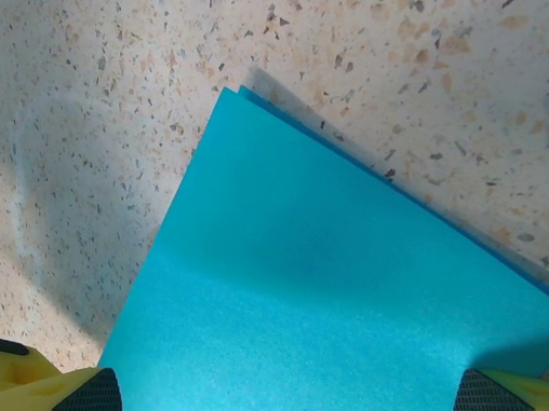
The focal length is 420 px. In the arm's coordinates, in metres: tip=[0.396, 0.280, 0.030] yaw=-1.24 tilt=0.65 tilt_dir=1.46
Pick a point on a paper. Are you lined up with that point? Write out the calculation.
Paper: at (348, 346)
Going straight down, the gripper lands at: (331, 355)
Offset right in the image ≈ 0.005 m
Offset up in the image ≈ 0.003 m
Image right, in the arm's axes = (cos(yaw), sin(yaw)) = (cos(-1.24), sin(-1.24)) = (0.325, -0.946)
Image up, in the arm's axes = (-sin(yaw), cos(yaw)) = (0.946, 0.325)
Move = offset right * image right + offset up * image up = 0.005 * (0.325, -0.946) + 0.003 * (0.946, 0.325) = (0.004, -0.004) m
New position = tip + move = (0.396, 0.280) + (0.004, -0.004) = (0.400, 0.276) m
Length of the move = sqrt(0.004^2 + (-0.004)^2) = 0.006 m
Lined up (within 0.02 m)? 0.006 < 0.02, so yes
